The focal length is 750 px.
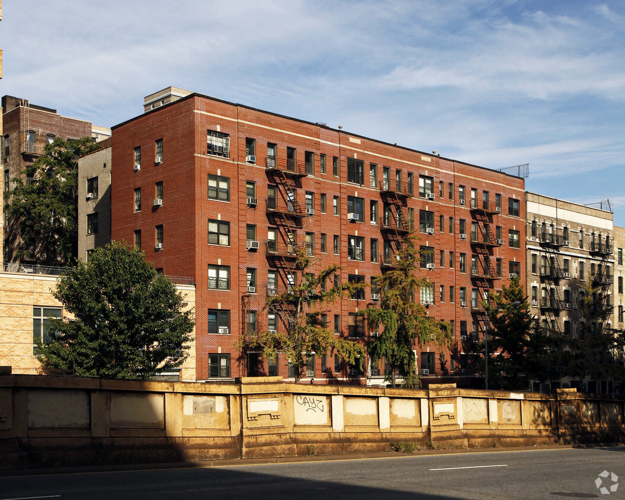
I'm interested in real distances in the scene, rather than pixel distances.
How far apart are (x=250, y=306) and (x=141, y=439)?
39677 mm

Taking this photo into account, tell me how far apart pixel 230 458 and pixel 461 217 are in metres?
61.4

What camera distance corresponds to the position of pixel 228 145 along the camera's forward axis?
194 feet

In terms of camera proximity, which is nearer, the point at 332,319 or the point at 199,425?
the point at 199,425

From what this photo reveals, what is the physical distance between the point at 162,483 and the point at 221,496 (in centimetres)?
212

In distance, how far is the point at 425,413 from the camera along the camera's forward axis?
2647 cm

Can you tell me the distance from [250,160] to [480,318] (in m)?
32.6

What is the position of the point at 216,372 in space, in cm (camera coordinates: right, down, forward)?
(-719, 916, 5584)

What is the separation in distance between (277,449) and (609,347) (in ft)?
193

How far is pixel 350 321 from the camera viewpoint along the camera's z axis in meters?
66.2

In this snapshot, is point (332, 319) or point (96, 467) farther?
point (332, 319)

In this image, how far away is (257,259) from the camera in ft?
197

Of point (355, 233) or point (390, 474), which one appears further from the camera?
point (355, 233)

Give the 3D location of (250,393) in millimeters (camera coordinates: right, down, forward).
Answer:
(-1811, 4166, 21719)

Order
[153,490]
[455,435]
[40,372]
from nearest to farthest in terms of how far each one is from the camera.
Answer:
1. [153,490]
2. [455,435]
3. [40,372]

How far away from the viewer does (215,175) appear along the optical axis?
2293 inches

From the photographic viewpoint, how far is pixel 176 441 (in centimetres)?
1986

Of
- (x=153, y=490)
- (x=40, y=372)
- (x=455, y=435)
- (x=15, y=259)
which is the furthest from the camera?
(x=15, y=259)

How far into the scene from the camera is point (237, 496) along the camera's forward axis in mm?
14406

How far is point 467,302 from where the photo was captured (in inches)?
3066

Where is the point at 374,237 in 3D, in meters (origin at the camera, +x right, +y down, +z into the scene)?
(5.75, -1.13, 69.56)

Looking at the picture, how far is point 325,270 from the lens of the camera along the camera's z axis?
57.3 meters

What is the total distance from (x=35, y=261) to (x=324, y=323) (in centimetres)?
3221
